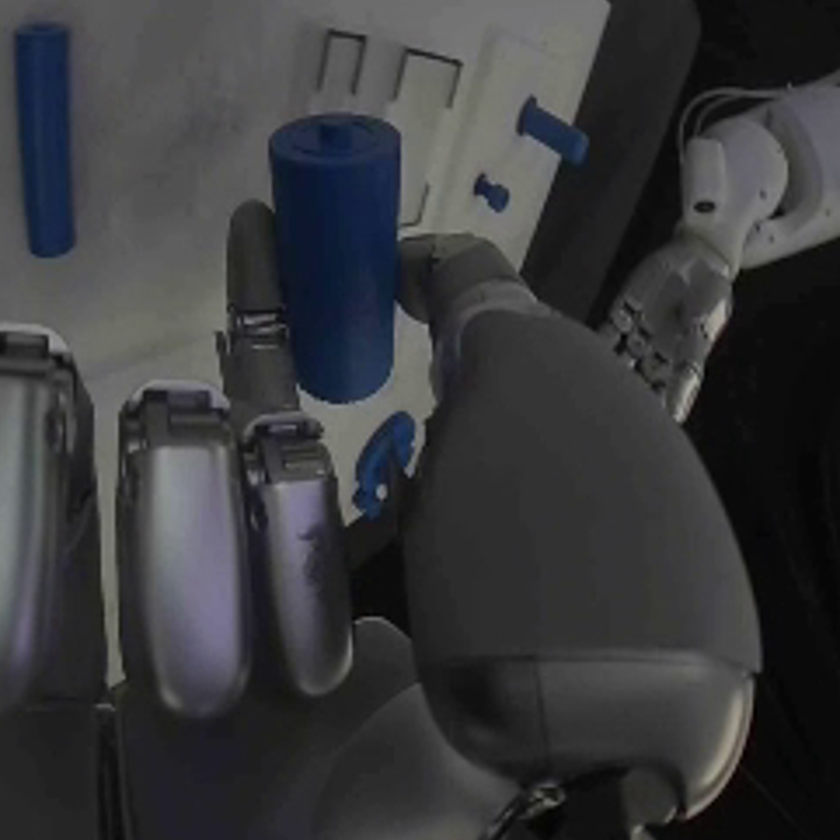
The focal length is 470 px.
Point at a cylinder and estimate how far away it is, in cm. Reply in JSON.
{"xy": [43, 50], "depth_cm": 8.9}
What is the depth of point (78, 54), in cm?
10.7
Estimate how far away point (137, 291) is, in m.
0.16
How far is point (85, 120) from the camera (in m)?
0.12
